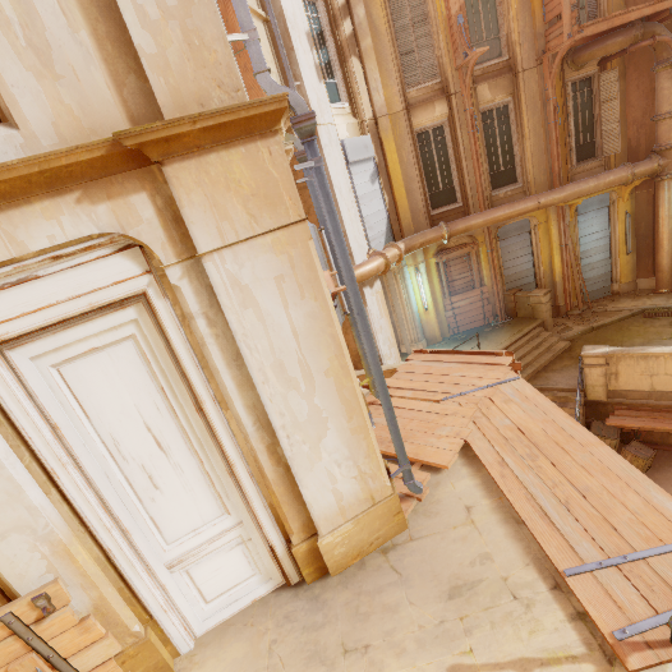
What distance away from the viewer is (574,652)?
318 cm

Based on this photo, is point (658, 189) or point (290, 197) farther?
point (658, 189)

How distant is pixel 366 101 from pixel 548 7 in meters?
5.87

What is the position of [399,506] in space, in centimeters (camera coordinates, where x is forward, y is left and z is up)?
(477, -76, -206)

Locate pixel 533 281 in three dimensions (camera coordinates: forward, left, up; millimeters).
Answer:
(15765, -7611, 2039)

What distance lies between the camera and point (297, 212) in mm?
3701

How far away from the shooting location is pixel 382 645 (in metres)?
3.69

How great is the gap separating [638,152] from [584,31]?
485 cm

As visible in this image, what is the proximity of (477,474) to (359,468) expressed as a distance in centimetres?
192

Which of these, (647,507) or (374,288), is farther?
(374,288)

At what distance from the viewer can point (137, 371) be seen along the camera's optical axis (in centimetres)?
370

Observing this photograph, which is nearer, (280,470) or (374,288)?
(280,470)

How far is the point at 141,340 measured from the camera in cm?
365

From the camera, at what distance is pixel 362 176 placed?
1273 centimetres

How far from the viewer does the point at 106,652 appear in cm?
374

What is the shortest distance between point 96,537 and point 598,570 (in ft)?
15.3

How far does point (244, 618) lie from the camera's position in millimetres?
4402

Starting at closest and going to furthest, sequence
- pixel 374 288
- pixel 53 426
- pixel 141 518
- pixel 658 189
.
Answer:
pixel 53 426 < pixel 141 518 < pixel 374 288 < pixel 658 189

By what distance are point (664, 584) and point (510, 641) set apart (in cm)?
143

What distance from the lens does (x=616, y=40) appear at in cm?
1241

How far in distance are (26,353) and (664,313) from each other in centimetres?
1733

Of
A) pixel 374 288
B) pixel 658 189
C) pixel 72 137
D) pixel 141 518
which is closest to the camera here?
pixel 72 137

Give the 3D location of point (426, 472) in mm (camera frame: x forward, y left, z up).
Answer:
(5733, -1299, -1970)
